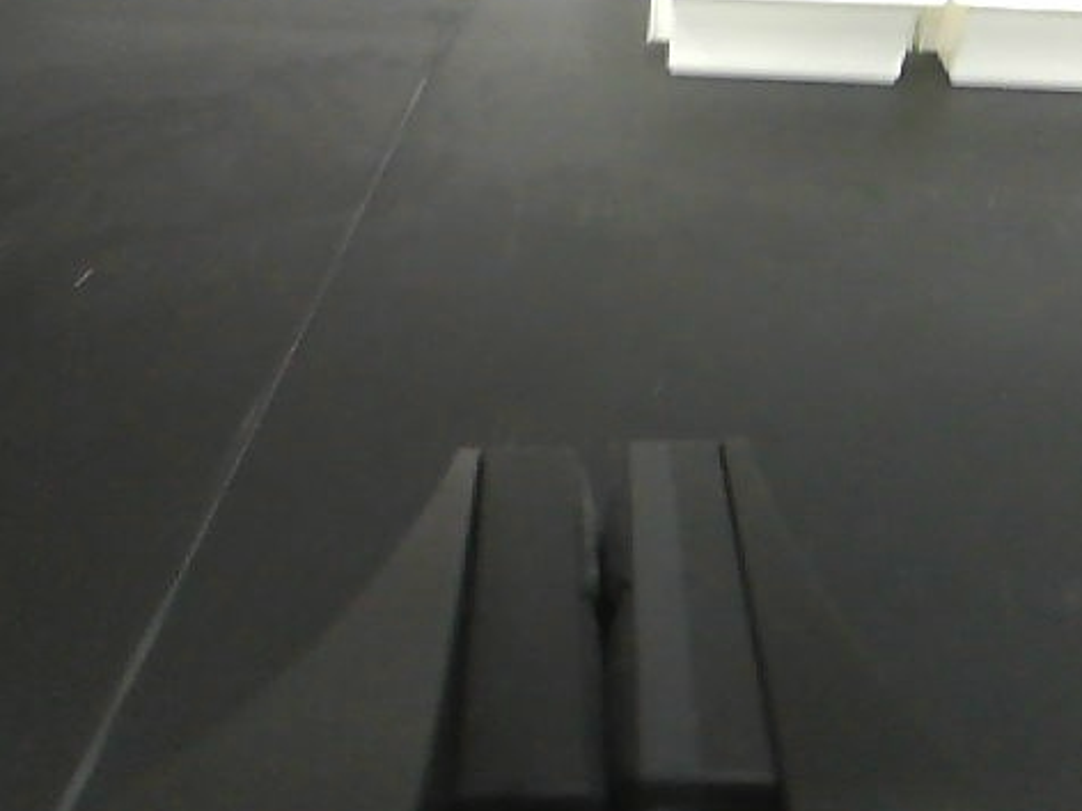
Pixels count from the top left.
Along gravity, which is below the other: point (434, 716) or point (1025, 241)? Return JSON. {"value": "point (1025, 241)"}
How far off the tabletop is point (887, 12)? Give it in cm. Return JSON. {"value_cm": 4.5}
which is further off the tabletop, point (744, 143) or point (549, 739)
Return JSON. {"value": "point (549, 739)"}
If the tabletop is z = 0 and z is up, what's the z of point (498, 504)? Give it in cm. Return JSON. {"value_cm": 17.3}
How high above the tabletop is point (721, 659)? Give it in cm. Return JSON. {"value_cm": 17.9}
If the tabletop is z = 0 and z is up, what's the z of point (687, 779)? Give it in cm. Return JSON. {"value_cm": 18.1}
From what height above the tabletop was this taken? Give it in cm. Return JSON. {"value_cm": 24.7}
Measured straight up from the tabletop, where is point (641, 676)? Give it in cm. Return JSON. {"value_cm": 17.9}
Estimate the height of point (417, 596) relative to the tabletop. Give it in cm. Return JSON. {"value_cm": 17.7}
